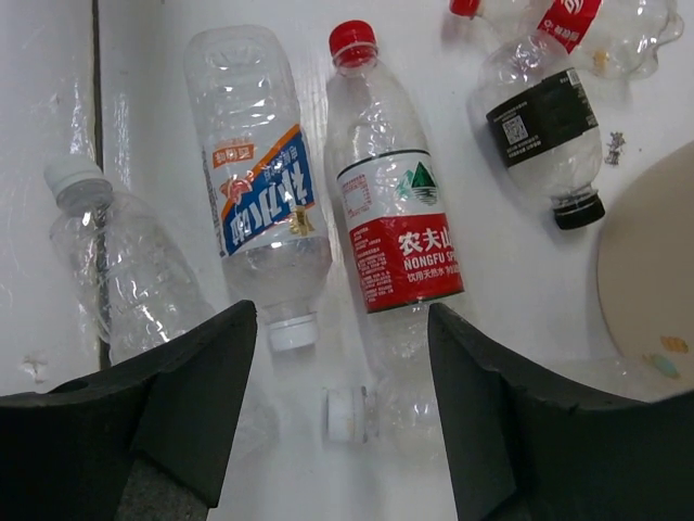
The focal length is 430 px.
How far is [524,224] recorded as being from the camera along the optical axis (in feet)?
1.042

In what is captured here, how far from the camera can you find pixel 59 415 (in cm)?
5.4

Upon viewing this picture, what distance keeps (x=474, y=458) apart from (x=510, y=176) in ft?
0.881

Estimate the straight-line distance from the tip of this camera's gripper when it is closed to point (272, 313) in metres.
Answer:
0.112

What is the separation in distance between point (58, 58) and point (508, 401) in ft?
1.190

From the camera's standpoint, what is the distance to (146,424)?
7.6cm

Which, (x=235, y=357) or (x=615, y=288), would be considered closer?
(x=235, y=357)

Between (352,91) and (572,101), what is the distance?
14.2 centimetres

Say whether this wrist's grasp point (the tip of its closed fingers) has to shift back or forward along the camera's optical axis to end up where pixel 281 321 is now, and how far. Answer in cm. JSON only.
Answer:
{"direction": "forward", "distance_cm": 10.1}

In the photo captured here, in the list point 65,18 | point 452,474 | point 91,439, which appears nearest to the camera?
point 91,439

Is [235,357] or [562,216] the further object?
[562,216]

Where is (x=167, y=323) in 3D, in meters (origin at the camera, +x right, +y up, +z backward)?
(-0.126, -0.044, -0.281)

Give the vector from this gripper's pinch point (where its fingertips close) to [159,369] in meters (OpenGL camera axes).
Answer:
(-0.034, -0.004, 0.063)

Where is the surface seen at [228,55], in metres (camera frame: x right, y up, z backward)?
(-0.077, 0.120, -0.252)

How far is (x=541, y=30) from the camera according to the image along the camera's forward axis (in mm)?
296

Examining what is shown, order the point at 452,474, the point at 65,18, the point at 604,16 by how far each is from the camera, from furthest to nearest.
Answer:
the point at 604,16 → the point at 65,18 → the point at 452,474

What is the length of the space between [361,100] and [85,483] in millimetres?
259

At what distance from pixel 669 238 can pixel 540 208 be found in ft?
0.302

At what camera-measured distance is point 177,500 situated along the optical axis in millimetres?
89

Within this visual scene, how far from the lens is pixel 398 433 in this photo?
287 mm

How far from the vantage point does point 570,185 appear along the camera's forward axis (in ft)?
0.964

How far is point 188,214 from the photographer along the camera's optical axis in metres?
0.293

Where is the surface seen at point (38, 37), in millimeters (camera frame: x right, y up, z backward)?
(-222, 153, -294)

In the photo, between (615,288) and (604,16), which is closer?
(615,288)

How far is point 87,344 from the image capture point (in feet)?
0.892

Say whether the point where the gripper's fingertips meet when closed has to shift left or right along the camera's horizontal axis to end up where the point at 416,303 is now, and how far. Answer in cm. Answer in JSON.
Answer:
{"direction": "right", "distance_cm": 4.0}
